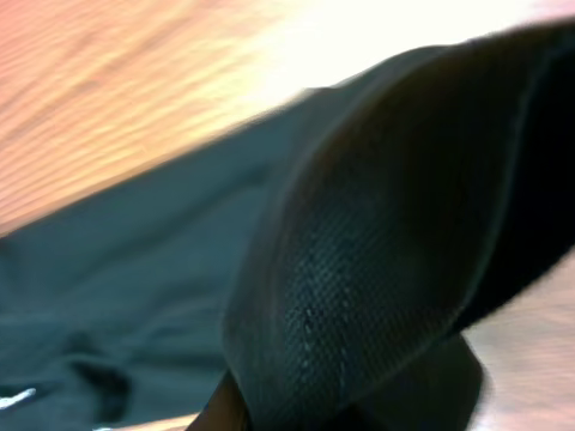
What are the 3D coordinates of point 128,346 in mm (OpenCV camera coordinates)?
(-116, 96, 281)

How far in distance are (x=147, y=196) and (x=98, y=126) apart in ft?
0.214

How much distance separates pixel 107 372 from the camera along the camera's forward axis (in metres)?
0.287

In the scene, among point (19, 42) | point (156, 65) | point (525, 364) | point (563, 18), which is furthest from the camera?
point (19, 42)

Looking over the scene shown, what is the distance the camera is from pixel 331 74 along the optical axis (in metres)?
0.220

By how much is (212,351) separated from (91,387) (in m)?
0.108

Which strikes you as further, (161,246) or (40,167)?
(40,167)

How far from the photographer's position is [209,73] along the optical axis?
243 mm

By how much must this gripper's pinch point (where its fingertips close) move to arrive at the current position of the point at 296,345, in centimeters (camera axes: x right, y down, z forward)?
(0.3, -1.6, -3.8)

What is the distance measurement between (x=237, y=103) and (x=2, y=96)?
20.5 cm

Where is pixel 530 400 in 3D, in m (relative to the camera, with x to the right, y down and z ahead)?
(0.134, 0.102, 0.215)

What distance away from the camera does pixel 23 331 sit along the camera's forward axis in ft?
0.982

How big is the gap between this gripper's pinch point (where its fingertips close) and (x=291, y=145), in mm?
157

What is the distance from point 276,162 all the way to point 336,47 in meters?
0.073

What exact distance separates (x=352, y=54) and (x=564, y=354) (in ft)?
0.645

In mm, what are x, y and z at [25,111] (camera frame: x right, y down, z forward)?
(-203, -80, 295)

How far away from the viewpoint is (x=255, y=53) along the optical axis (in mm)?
231

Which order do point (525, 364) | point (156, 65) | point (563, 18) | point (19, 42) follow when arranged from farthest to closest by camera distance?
point (19, 42)
point (156, 65)
point (525, 364)
point (563, 18)

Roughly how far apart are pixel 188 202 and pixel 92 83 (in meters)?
0.114

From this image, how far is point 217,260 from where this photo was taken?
24.9 cm

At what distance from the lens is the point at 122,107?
0.266m

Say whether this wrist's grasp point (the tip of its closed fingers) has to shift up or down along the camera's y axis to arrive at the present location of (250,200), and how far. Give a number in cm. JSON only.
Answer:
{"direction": "up", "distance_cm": 4.4}

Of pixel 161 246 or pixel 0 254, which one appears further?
pixel 0 254

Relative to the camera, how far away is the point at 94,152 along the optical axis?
28.1cm

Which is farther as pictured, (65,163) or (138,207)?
(65,163)

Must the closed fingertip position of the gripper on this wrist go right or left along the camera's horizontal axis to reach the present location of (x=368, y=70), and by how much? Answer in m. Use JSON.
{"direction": "right", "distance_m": 0.046}

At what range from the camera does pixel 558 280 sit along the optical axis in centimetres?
20.1
